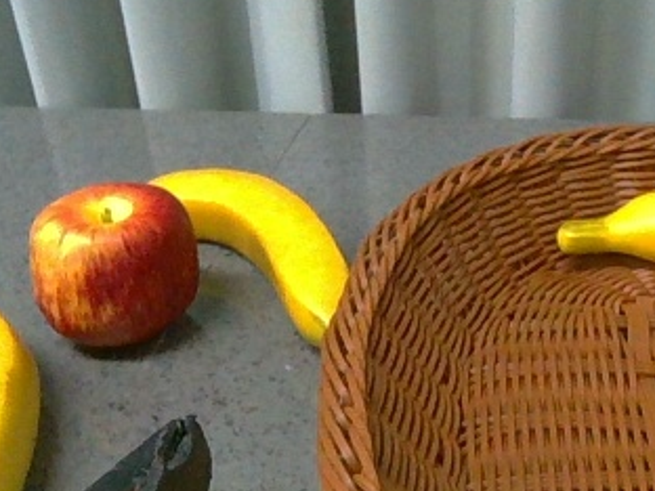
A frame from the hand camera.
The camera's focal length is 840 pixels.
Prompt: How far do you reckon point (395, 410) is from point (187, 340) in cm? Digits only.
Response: 14.2

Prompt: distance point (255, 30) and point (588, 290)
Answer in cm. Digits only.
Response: 37.1

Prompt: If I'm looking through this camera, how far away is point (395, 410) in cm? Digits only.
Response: 28.7

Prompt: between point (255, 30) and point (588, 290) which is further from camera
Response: point (255, 30)

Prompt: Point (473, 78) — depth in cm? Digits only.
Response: 64.7

